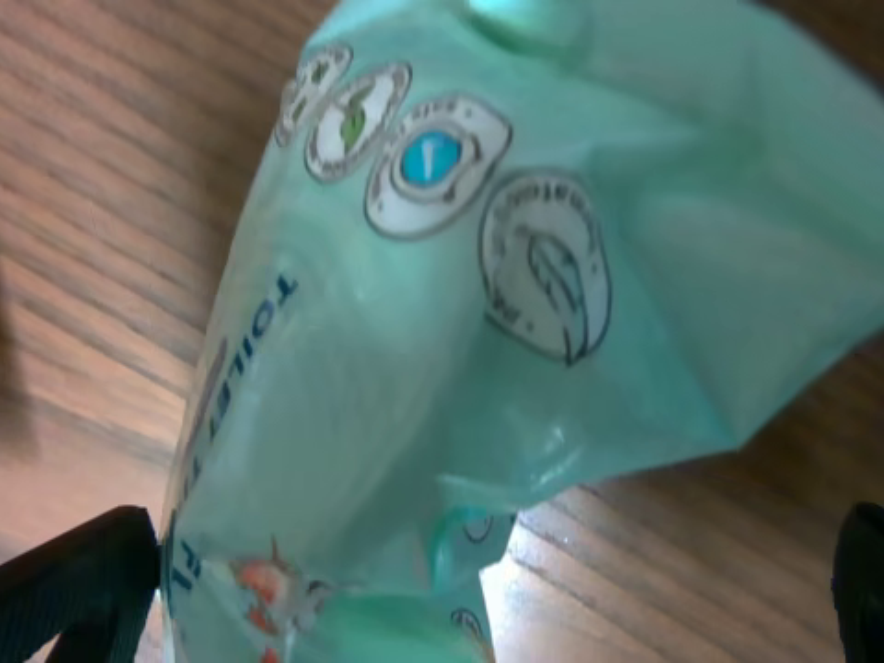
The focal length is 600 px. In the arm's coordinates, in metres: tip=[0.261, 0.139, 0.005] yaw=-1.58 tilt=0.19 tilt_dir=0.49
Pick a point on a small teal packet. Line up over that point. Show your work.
Small teal packet: at (415, 369)
Going straight down, the gripper lands at: (450, 479)
Error right in the image ~ 0.000 m
Error up in the image ~ 0.039 m
Image right, in the arm's axes = (cos(yaw), sin(yaw)) = (cos(-1.58), sin(-1.58)) = (-0.009, -1.000)
Image up, in the arm's axes = (-sin(yaw), cos(yaw)) = (1.000, -0.009)
Move = error right * image right + error up * image up = 0.000 * (-0.009, -1.000) + 0.039 * (1.000, -0.009) = (0.039, 0.000) m
New position = tip + move = (0.261, 0.139) + (0.039, 0.000) = (0.300, 0.139) m
Length of the move = sqrt(0.039**2 + 0.000**2) = 0.039 m
Lined up to begin with (within 0.02 m)? 0.039 >= 0.02, so no
